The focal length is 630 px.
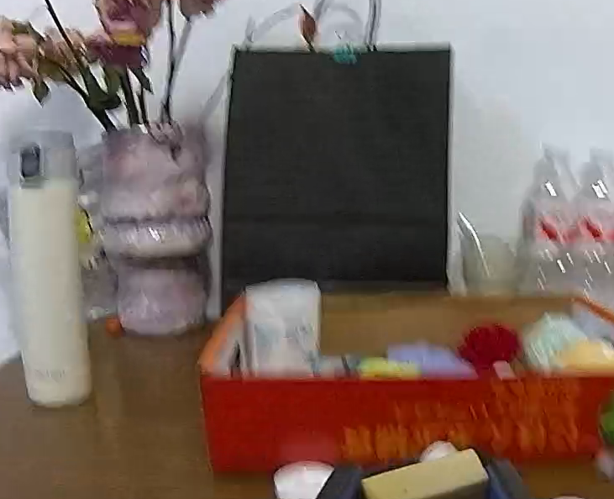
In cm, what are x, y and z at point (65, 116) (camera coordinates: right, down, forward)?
(-33.4, -18.5, 80.4)

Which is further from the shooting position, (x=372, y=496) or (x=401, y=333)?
(x=401, y=333)

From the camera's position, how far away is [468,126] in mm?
754

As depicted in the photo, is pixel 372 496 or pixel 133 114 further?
pixel 133 114

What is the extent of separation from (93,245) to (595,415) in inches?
24.36

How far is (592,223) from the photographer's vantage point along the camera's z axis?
70.2cm

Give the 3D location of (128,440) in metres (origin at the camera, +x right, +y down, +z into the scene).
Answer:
(-0.137, 0.137, 0.441)

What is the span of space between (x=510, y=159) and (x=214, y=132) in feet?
1.203

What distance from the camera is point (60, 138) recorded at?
1.611 ft

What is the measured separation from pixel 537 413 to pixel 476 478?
0.267 metres

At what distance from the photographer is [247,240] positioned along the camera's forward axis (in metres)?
0.693

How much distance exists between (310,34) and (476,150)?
250 millimetres

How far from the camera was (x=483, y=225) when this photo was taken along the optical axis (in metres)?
0.772

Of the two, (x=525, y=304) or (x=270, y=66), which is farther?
(x=270, y=66)

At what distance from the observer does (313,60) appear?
26.55 inches

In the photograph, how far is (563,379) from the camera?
14.23 inches

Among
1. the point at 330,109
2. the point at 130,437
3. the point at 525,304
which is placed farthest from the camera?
the point at 330,109

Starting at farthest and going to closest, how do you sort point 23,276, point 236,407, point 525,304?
point 525,304 → point 23,276 → point 236,407

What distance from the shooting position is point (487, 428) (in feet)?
1.209

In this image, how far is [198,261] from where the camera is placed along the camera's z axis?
2.418ft

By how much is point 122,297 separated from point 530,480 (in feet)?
1.734

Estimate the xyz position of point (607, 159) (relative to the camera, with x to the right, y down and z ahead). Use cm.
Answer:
(36.7, -12.0, 71.2)

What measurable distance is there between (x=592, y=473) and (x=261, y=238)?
0.436 meters
